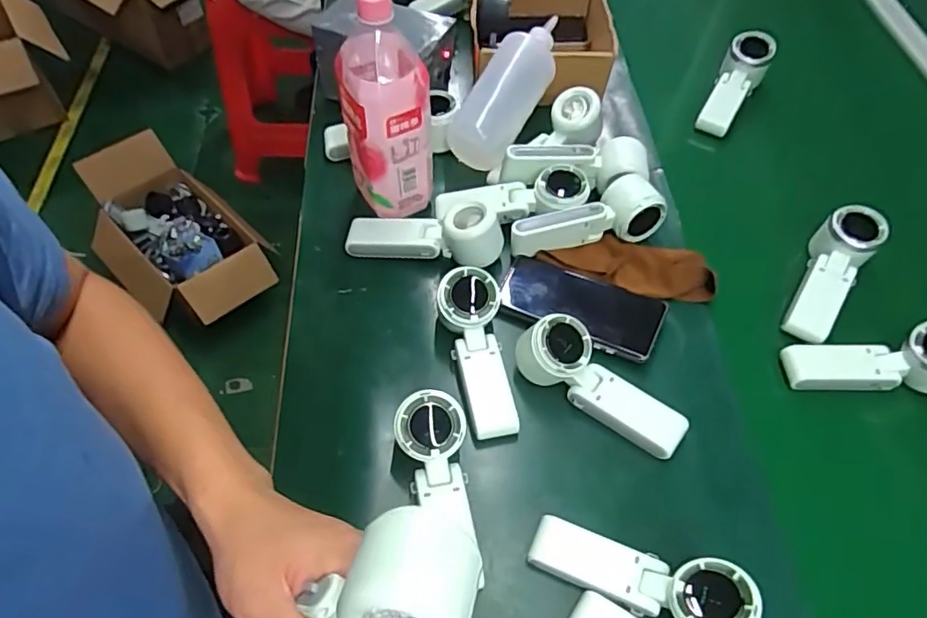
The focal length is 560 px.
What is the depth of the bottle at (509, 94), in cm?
67.8
